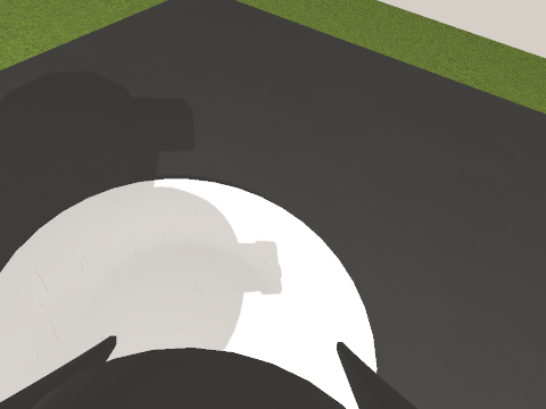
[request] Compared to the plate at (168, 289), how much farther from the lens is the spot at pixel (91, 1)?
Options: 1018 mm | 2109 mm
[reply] 2109 mm
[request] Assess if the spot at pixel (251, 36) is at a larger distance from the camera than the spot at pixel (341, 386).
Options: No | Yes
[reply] Yes
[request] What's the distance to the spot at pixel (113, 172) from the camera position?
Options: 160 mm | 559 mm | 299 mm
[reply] 299 mm
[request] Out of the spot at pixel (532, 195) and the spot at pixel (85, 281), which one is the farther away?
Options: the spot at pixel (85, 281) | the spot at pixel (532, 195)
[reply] the spot at pixel (532, 195)
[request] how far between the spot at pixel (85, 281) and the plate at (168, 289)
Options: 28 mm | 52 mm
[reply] 52 mm
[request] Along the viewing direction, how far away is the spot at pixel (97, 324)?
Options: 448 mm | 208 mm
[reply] 208 mm
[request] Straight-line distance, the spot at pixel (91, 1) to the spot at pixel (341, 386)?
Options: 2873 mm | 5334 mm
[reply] 2873 mm
